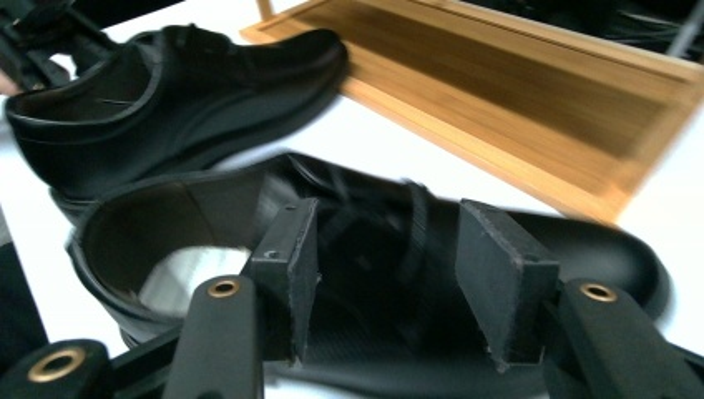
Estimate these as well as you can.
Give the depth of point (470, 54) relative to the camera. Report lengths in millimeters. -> 390 millimeters
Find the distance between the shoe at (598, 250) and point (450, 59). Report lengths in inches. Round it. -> 11 inches
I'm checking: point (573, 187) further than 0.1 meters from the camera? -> yep
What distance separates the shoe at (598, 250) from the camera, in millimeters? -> 173 millimeters
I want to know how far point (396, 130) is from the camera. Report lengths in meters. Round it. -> 0.32 meters
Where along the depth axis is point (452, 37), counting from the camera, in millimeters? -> 417 millimeters
